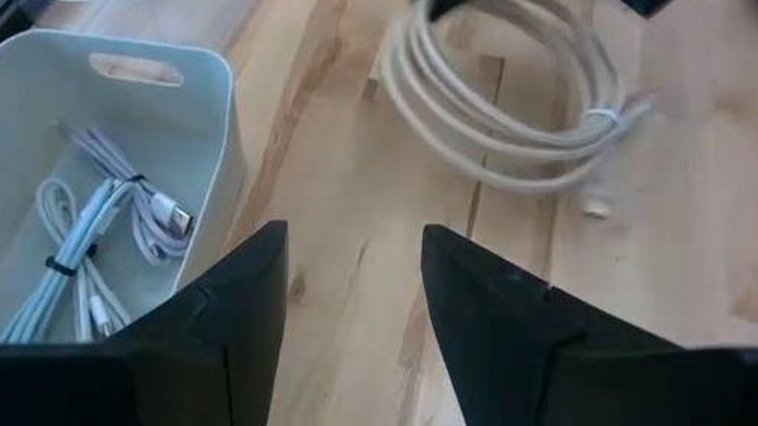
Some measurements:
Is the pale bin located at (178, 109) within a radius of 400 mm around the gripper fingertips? yes
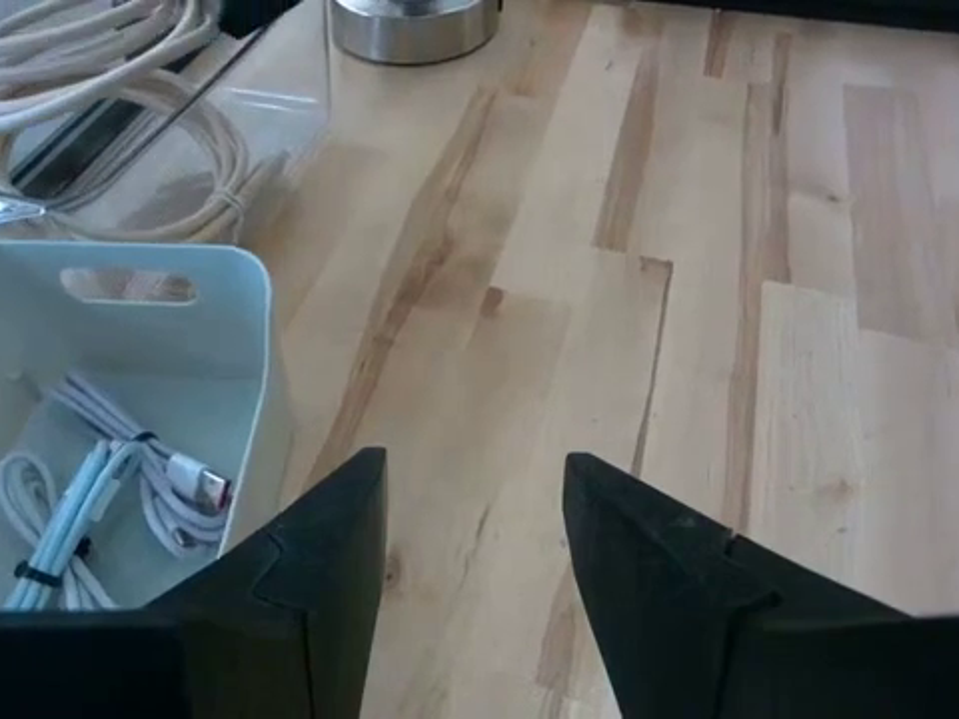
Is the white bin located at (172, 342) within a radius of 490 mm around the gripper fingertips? yes
